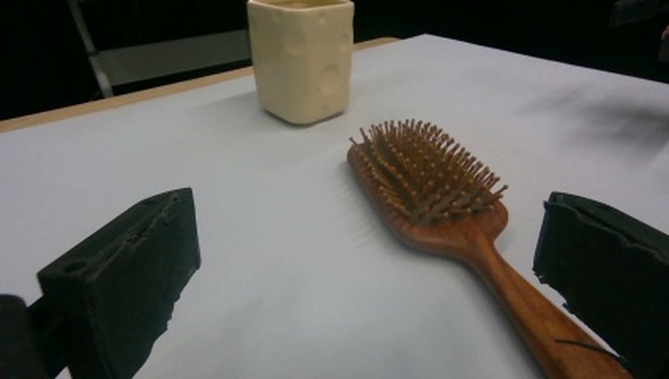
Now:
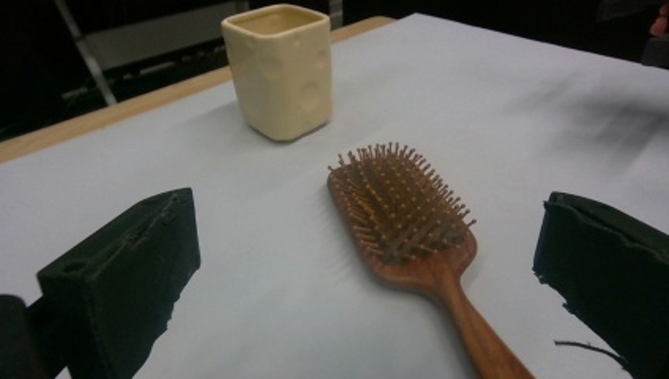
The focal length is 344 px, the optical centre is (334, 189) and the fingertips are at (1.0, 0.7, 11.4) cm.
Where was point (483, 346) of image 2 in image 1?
[528, 302]
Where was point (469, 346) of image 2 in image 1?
[512, 302]
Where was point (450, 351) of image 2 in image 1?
[487, 314]
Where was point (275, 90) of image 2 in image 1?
[296, 67]
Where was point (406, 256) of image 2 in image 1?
[436, 216]
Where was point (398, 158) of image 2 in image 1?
[423, 129]
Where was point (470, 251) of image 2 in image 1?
[503, 218]
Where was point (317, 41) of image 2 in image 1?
[341, 24]
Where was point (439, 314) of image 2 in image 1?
[471, 277]
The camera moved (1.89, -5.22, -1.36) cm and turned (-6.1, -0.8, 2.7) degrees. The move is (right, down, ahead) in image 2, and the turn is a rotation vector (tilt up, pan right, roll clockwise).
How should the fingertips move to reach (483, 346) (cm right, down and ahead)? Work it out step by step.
Match in image 1: (528, 302)
Lens distortion: small
Without the rotation = (528, 302) rotated by (6.1, 0.8, -2.7) degrees = (533, 254)
Parallax in y = 254 - 346 = -92 px
Pixels from centre = 254 - 189 = 65 px
Depth = (focal length · move down - pixels from centre · move ahead) / parallax = (344 · (-5.22) - 65 · (-1.36)) / (-92) = (-1795.68 - (-88.4)) / (-92) = -1707.28 / (-92) = 18.6 cm
Right of the camera = (x - centre x) · depth / focal length = (483 - 334) · 18.6 / 344 = 8.1 cm
Down from the camera = (y - centre y) · depth / focal length = (346 - 189) · 18.6 / 344 = 8.5 cm
From the fingertips = (right, down, depth) - fingertips = (8.1, 8.5, 18.6) - (1.0, 0.7, 11.4) = (7.1, 7.8, 7.2) cm
If I closed now, would that point be between the fingertips? no
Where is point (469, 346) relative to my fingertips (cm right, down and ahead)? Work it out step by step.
Match in image 1: (512, 302)
Lens distortion: small
Without the rotation = (512, 302) rotated by (6.1, 0.8, -2.7) degrees = (517, 255)
Parallax in y = 255 - 346 = -91 px
Pixels from centre = 255 - 189 = 66 px
Depth = (focal length · move down - pixels from centre · move ahead) / parallax = (344 · (-5.22) - 66 · (-1.36)) / (-91) = (-1795.68 - (-89.76)) / (-91) = -1705.92 / (-91) = 18.7 cm
Right of the camera = (x - centre x) · depth / focal length = (469 - 334) · 18.7 / 344 = 7.3 cm
Down from the camera = (y - centre y) · depth / focal length = (346 - 189) · 18.7 / 344 = 8.5 cm
From the fingertips = (right, down, depth) - fingertips = (7.3, 8.5, 18.7) - (1.0, 0.7, 11.4) = (6.3, 7.8, 7.3) cm
If I closed now, would that point be between the fingertips? no
